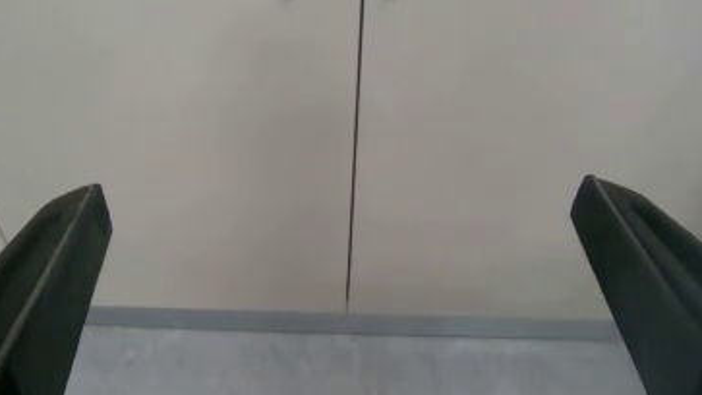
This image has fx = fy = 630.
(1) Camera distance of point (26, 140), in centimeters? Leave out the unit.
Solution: 60.0
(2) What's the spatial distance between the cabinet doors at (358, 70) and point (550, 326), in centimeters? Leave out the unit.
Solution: 49.6
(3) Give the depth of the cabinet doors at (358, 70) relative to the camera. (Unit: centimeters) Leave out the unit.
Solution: 56.0
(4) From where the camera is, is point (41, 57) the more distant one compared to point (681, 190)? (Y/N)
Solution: N
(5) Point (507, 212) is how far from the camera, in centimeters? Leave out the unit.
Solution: 66.9
